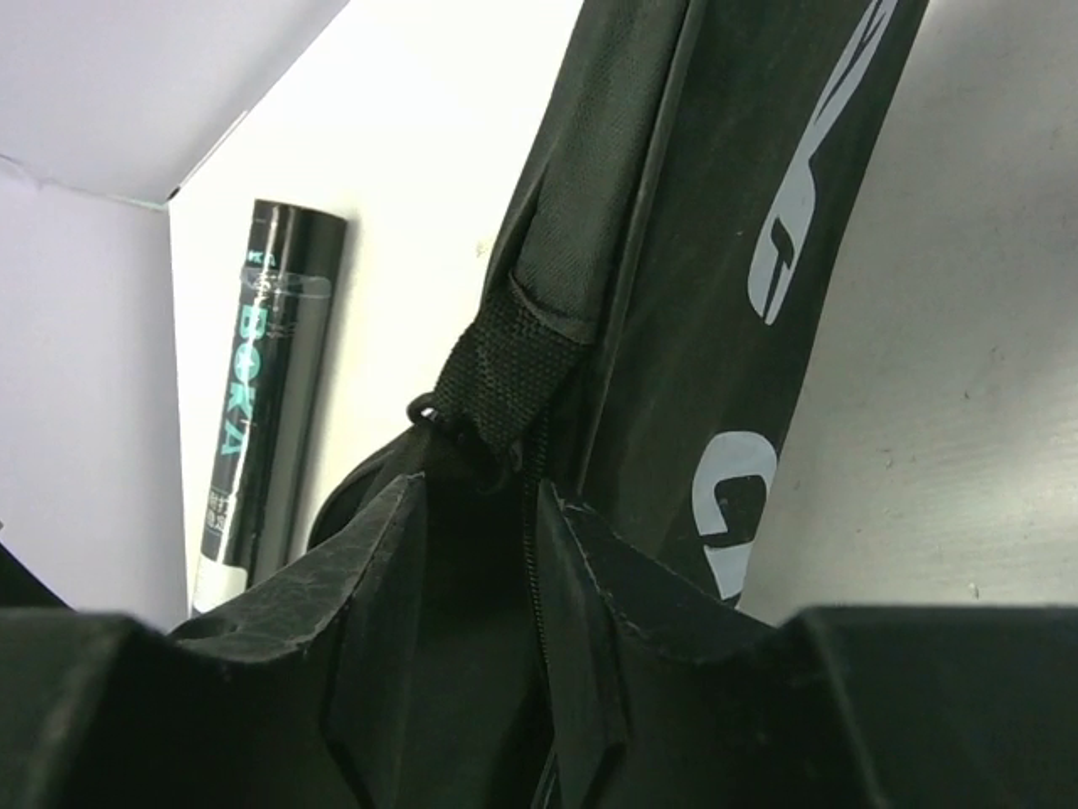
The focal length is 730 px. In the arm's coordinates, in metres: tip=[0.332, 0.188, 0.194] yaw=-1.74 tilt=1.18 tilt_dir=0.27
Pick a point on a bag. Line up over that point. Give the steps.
Bag: pixel (620, 383)
Spot straight below the gripper: (478, 492)
Gap right in the image: about 0.021 m
Gap up in the image: about 0.023 m
Image right, in the arm's axes = (cos(yaw), sin(yaw)) = (cos(-1.74), sin(-1.74)) = (-0.168, -0.986)
Image up, in the arm's axes = (-sin(yaw), cos(yaw)) = (0.986, -0.168)
Move = gap right * image right + gap up * image up = 0.021 * (-0.168, -0.986) + 0.023 * (0.986, -0.168) = (0.019, -0.025) m
New position = tip + move = (0.332, 0.188) + (0.019, -0.025) = (0.351, 0.163) m
Length of the move = sqrt(0.019^2 + (-0.025)^2) = 0.031 m
Already lined up (within 0.02 m)? 0.031 >= 0.02, so no
